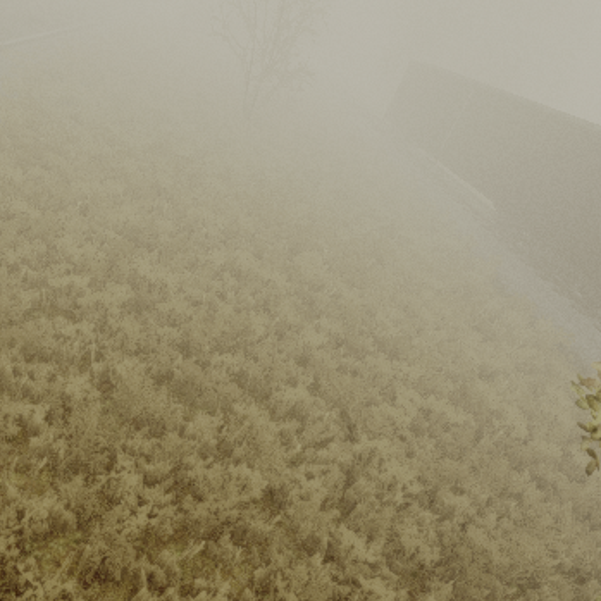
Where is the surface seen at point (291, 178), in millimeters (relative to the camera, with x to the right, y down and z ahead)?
(-349, -4251, 18661)

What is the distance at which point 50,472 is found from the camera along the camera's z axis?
598cm

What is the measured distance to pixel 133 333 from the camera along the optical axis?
25.4 ft

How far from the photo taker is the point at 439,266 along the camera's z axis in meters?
17.2

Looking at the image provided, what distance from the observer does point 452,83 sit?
90.5 ft

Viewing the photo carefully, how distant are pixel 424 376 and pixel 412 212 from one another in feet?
40.9

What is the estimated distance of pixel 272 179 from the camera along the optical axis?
1813 cm

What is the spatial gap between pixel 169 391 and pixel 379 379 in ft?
12.7

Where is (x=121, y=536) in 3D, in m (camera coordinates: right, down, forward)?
(-1.69, 2.17, 5.21)

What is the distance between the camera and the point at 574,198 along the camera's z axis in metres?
18.1

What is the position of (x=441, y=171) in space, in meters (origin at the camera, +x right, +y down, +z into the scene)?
(7.78, -7.38, 31.41)

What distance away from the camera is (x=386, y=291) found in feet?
44.1

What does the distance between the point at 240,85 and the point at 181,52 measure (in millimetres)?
7432

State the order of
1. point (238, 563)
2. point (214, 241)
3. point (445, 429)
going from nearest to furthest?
point (238, 563) < point (445, 429) < point (214, 241)

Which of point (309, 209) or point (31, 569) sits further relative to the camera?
point (309, 209)

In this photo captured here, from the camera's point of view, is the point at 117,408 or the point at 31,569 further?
the point at 117,408

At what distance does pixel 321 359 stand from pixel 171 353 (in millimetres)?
2620

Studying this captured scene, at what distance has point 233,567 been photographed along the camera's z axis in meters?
6.03

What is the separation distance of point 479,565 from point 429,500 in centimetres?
140

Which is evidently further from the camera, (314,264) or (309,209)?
(309,209)

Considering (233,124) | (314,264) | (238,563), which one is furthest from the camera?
(233,124)
